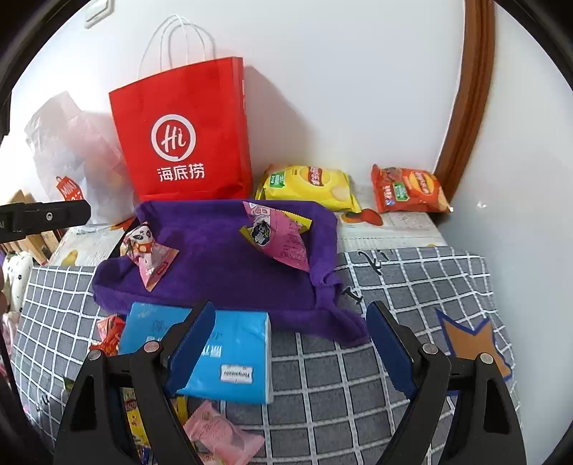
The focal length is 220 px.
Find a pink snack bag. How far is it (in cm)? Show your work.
Location: (275, 234)
Edge pixels: (266, 255), (287, 214)
Apparent size = √((287 − 266)² + (255 − 214)²) = 46 px
Physical size ≈ 5.8 cm
Distance = focal length × physical size / apparent size = 220 × 5.8 / 46 = 27.7 cm
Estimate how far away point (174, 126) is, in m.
0.276
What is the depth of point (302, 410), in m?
0.175
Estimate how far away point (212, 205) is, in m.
0.364
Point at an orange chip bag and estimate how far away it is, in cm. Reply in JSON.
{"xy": [404, 189], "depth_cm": 40.7}
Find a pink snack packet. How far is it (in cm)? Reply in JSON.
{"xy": [154, 257], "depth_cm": 26.9}
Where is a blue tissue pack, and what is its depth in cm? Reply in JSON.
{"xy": [231, 370], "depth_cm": 15.5}
